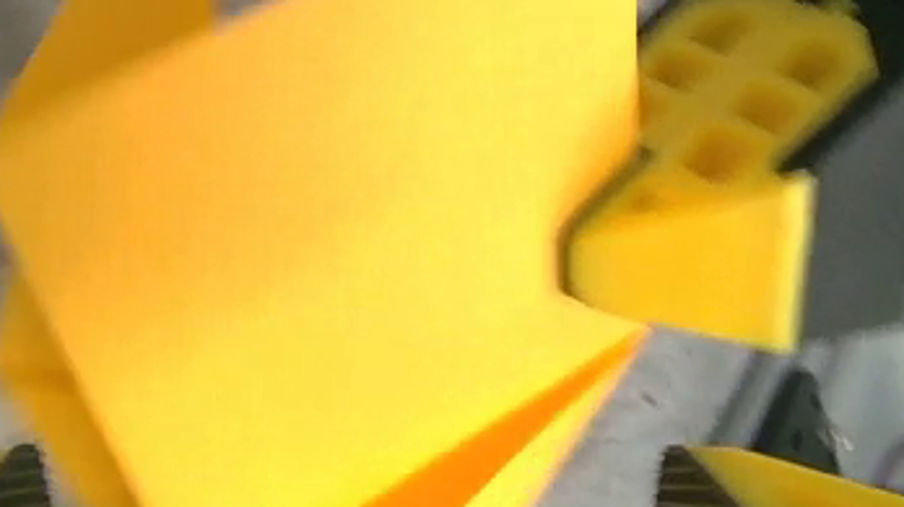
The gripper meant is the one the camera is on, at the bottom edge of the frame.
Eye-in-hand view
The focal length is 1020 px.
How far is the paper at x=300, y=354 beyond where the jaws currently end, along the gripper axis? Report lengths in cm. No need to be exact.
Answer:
About 4 cm along the axis.
